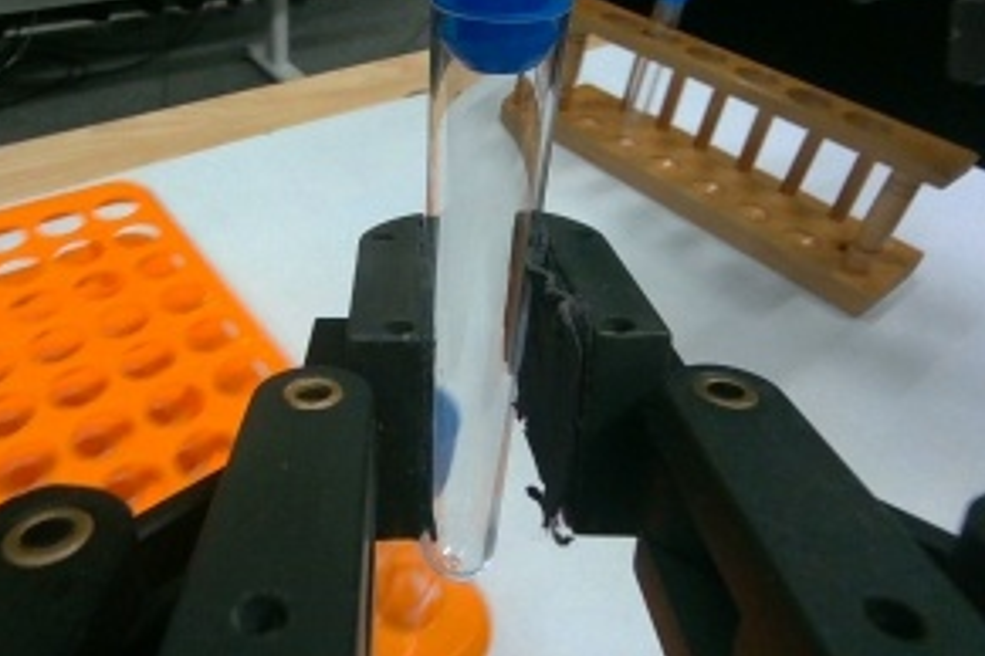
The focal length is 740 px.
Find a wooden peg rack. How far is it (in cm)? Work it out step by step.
Location: (830, 248)
Edges: (711, 230), (779, 72)
Apparent size = sqrt((779 - 711)^2 + (230 - 72)^2) = 172 px
Actual size: about 9.1 cm
Depth = focal length * actual size / apparent size = 740 * 9.1 / 172 = 39.2 cm
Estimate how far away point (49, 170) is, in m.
0.444
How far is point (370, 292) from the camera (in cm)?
8.4
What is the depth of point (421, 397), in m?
0.078
